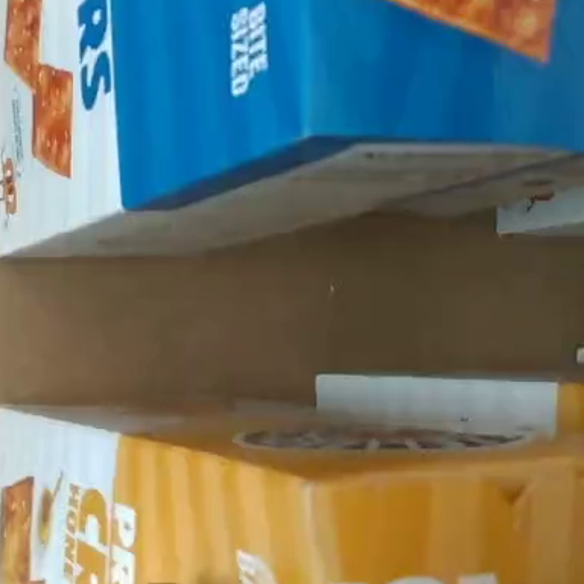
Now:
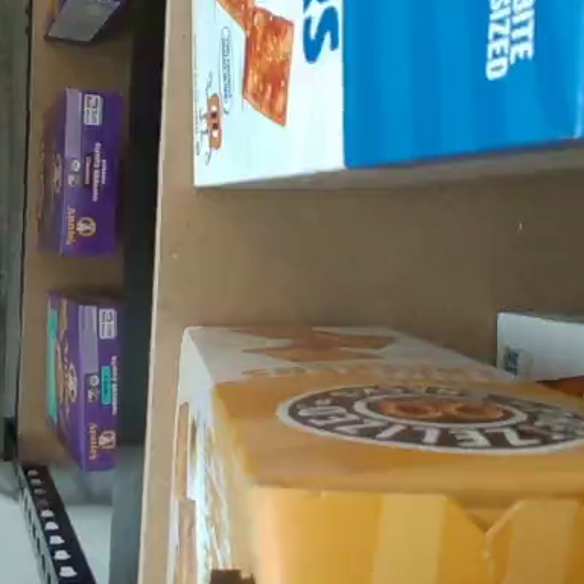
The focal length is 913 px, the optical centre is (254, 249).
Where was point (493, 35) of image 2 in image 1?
[235, 54]
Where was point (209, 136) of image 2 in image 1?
[5, 202]
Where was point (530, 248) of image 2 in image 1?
[342, 309]
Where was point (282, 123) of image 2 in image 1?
[67, 175]
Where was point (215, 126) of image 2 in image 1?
[10, 191]
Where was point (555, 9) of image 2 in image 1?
[282, 21]
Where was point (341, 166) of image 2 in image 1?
[120, 209]
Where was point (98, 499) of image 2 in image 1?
out of view
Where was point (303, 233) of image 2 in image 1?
[114, 302]
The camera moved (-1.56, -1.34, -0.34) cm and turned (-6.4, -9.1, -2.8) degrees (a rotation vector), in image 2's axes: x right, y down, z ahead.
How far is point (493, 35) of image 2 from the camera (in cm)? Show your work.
Same point in image 1: (235, 54)
Lens distortion: small
With the camera's turn undone = (235, 54) rotated by (6.4, 9.1, 2.8) degrees = (395, -56)
Parallax in x = 395 - 493 = -98 px
Pixels from centre = 395 - 254 = 141 px
Depth = (focal length × move right - pixels from centre × move ahead) / parallax = (913 × (-1.56) - 141 × (-0.34)) / (-98) = (-1424.28 - (-47.94)) / (-98) = -1376.34 / (-98) = 14.0 cm
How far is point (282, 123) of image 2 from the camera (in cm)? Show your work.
Same point in image 1: (67, 175)
Lens distortion: small
With the camera's turn undone = (67, 175) rotated by (6.4, 9.1, 2.8) degrees = (219, 68)
Parallax in x = 219 - 282 = -63 px
Pixels from centre = 219 - 254 = -35 px
Depth = (focal length × move right - pixels from centre × move ahead) / parallax = (913 × (-1.56) - (-35) × (-0.34)) / (-63) = (-1424.28 - 11.9) / (-63) = -1436.18 / (-63) = 22.8 cm
